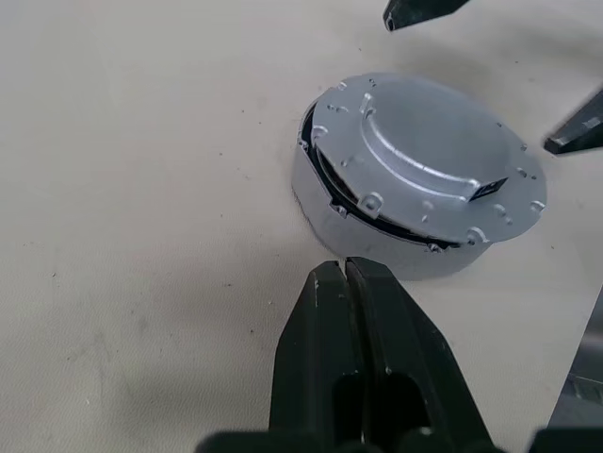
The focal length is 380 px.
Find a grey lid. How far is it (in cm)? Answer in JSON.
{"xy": [429, 156], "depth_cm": 12.1}
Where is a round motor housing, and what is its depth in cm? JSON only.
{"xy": [325, 203], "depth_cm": 12.7}
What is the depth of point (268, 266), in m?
0.138
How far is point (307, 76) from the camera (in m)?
0.202
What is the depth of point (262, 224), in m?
0.149
